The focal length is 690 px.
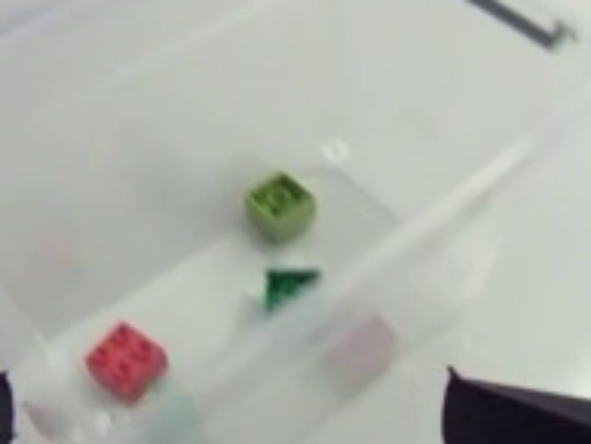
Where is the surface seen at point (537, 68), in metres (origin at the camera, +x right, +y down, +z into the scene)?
(0.115, -0.071, 0.309)

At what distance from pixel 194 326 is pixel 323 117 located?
0.497 feet

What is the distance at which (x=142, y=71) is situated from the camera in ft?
1.061

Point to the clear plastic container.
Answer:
[148, 4]

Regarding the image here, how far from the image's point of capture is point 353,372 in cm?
32.5

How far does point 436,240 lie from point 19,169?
197mm

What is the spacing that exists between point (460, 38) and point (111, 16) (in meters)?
0.174

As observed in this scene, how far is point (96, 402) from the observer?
358 mm

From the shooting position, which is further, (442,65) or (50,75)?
(442,65)

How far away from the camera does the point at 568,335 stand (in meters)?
0.385

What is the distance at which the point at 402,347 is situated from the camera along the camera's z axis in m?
0.359

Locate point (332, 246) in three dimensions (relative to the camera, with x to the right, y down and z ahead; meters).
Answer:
(0.023, 0.015, 0.425)

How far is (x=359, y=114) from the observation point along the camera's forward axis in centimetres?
44.4

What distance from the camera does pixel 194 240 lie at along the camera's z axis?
1.355 feet

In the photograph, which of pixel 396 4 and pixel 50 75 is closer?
pixel 50 75

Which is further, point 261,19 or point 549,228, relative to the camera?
point 549,228

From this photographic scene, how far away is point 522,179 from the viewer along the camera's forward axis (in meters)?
0.239
